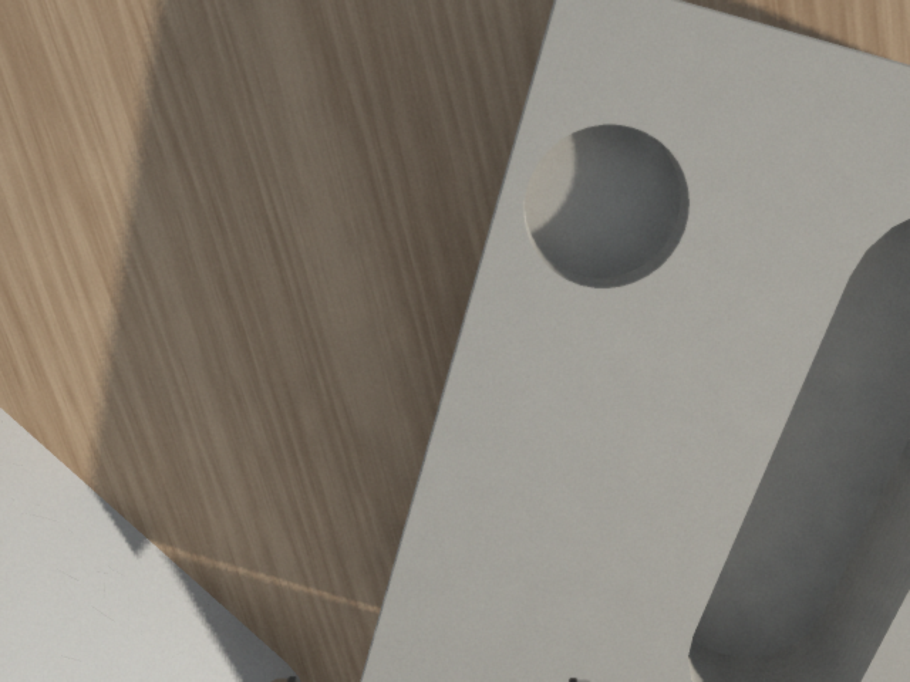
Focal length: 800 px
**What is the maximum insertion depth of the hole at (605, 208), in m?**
0.01

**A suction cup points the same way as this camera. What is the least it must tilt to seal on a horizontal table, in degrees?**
18

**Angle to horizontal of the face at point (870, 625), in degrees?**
90

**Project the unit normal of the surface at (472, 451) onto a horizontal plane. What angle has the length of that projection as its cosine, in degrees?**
90

